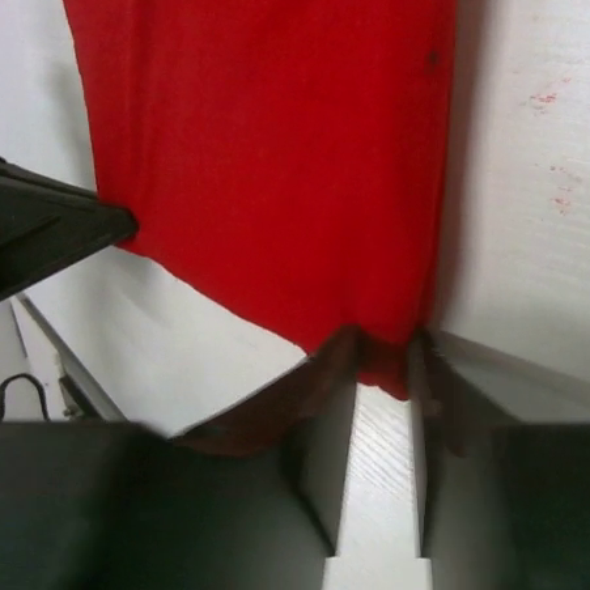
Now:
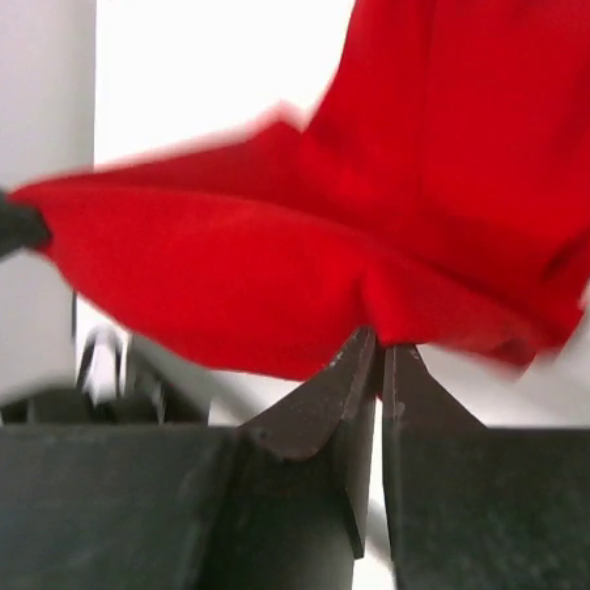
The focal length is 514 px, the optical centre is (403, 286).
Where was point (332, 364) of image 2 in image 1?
on the gripper
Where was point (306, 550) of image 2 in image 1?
on the gripper
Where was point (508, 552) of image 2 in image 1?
on the gripper
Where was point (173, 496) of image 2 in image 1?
on the gripper
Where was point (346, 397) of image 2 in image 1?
on the gripper
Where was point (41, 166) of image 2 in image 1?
out of view
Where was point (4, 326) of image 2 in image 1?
out of view
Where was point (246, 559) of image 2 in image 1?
on the gripper
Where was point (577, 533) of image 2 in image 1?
on the gripper
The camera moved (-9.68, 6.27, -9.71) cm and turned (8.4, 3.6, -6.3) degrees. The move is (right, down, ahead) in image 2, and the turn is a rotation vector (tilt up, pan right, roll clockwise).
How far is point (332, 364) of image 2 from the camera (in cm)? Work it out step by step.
In image 1: it moves with the camera, so can't triangulate
Depth ≈ 11.1 cm
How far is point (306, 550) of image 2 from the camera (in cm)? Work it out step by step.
In image 1: it moves with the camera, so can't triangulate
Depth ≈ 6.1 cm
